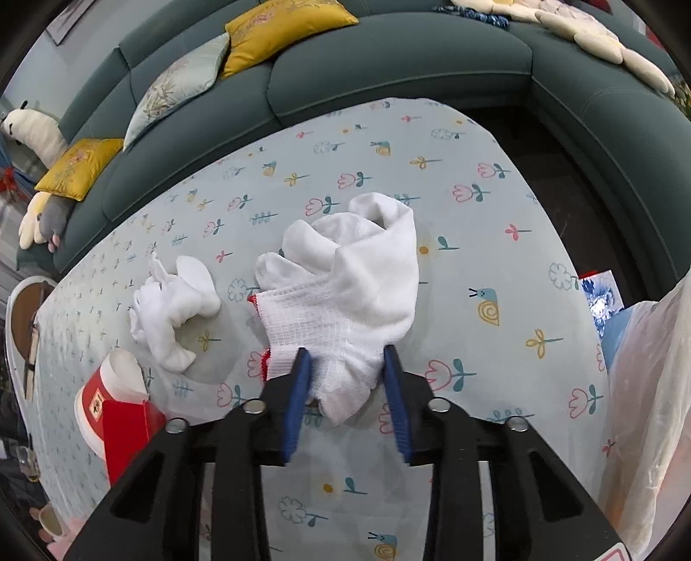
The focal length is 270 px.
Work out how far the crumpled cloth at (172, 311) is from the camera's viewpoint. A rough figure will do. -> 128 millimeters
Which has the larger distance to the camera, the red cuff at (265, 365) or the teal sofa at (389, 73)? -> the teal sofa
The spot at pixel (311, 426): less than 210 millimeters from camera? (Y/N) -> Y
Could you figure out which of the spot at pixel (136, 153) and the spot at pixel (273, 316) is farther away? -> the spot at pixel (136, 153)
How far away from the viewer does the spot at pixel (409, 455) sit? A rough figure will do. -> 63 millimeters
